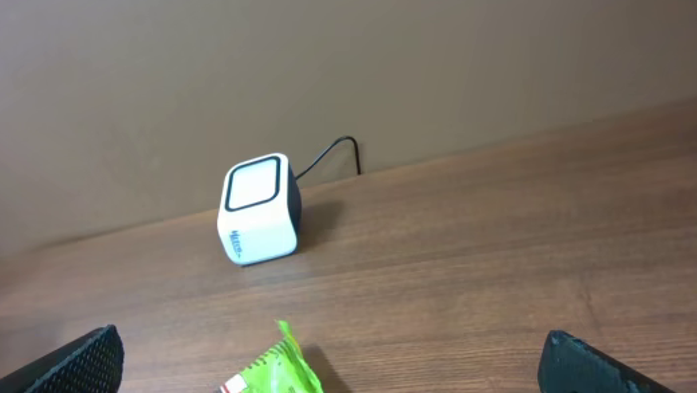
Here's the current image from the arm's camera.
Q1. What is the depth value of the spot at (434,386) in mm? Roughly is fine. Tell me briefly.
A1. Somewhere near 295 mm.

Q2. What distance is the spot at (70,251) from the camera at in mm? Roughly is fine. Answer in a sentence.
A2. Its depth is about 742 mm.

Q3. What's the z-distance of the spot at (157,189) from the camera in mm? Roughly is fine. Tell me briefly.
A3. About 705 mm.

